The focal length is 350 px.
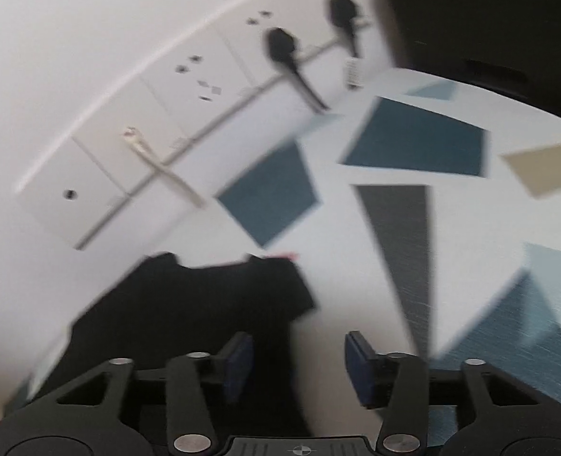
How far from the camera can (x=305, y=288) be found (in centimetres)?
24.8

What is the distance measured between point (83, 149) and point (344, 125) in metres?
0.260

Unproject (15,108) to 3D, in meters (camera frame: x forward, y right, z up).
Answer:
(0.254, -0.247, 0.118)

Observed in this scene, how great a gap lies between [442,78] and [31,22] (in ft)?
1.352

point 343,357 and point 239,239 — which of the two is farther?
point 239,239

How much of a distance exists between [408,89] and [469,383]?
344 millimetres

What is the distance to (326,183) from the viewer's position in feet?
1.014

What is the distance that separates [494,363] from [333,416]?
0.307 ft

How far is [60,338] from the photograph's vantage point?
370 mm

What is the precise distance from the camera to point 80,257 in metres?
0.352

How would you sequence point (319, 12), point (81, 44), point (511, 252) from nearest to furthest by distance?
point (511, 252) < point (81, 44) < point (319, 12)

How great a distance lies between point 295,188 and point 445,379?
257 mm

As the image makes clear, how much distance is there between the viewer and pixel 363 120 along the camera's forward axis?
345 mm

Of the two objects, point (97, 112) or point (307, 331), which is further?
point (97, 112)

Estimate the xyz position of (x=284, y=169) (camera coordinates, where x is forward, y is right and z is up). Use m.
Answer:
(0.353, 0.003, 0.058)

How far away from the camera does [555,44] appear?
19.7 cm

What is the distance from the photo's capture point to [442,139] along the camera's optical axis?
0.910ft

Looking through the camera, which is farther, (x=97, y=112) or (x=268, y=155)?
(x=268, y=155)

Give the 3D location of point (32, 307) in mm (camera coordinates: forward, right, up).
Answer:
(344, -296, -88)

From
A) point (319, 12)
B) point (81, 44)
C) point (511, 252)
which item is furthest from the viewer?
point (319, 12)

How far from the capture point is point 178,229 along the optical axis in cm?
37.8

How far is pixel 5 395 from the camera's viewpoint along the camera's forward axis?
36.3cm

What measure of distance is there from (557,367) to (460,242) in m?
0.103
